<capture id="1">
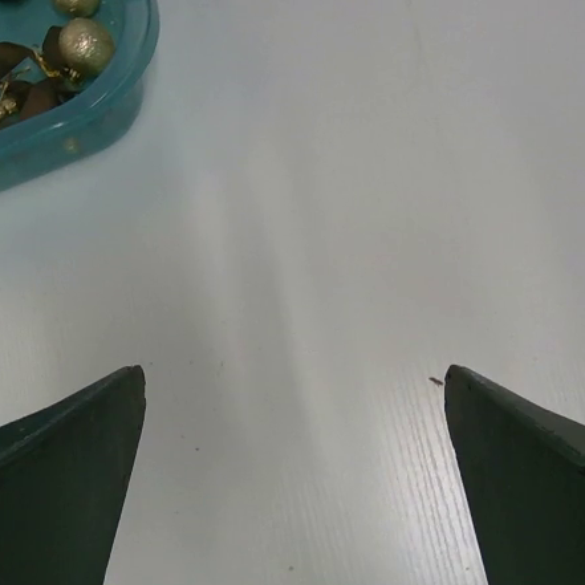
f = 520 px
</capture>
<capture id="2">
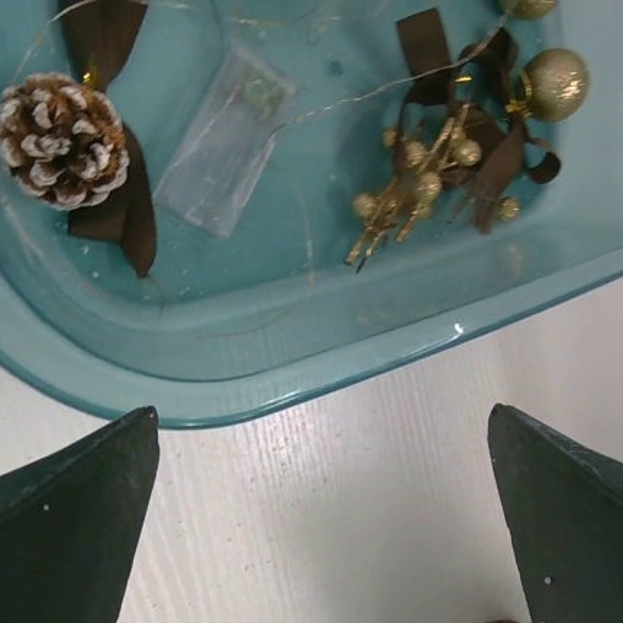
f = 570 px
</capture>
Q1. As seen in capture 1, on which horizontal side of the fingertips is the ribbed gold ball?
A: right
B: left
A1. B

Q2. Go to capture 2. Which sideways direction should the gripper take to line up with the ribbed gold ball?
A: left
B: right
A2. B

